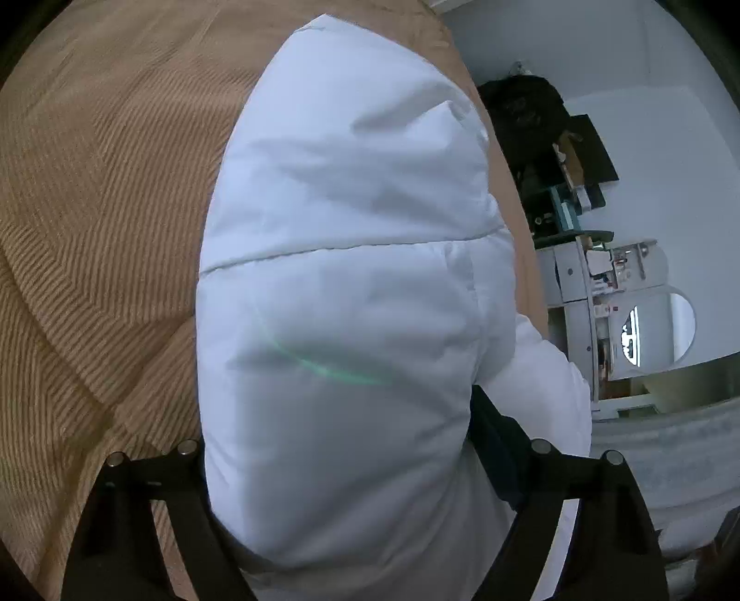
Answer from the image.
> Determine the distance from pixel (350, 144) to pixel (460, 317). Give it in cm.
6.3
> In this picture, how far from the camera is pixel (392, 392)? Give it in cm.
7.7
> Looking at this photo, what's the depth of pixel (260, 282)? Give it in cm.
6.9
> How far is pixel (392, 392) away from pixel (310, 520)? Give it in cm.
4.5
> Estimate the distance from the camera to pixel (350, 144). Give it in cm.
7.4
> Along the viewing direction, how far away is pixel (310, 520)? Give it in cm.
6.3
> Checking: how far is pixel (257, 177) from my camera right now? Give it in cm.
7.5
> Check whether the distance from the camera to pixel (272, 246) is below 10 centimetres.
Yes
